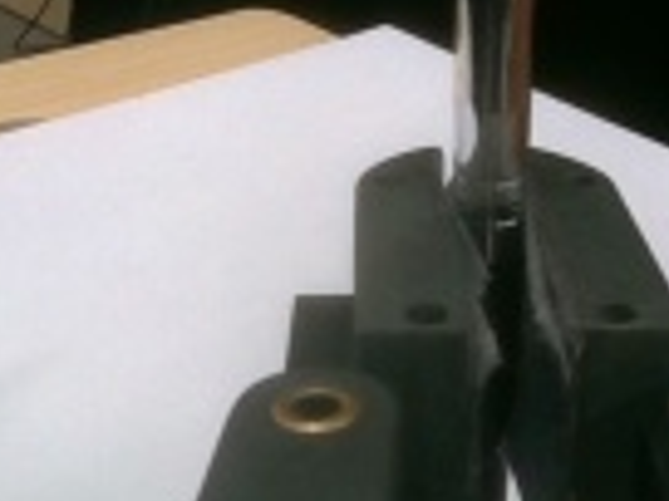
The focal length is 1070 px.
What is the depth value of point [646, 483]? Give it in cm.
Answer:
7.8
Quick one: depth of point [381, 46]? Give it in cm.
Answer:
63.2
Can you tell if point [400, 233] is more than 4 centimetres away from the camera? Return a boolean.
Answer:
True
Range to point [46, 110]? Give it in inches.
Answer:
21.2
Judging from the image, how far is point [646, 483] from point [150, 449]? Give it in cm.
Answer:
25.8
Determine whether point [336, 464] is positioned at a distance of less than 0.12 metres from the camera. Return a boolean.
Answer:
True
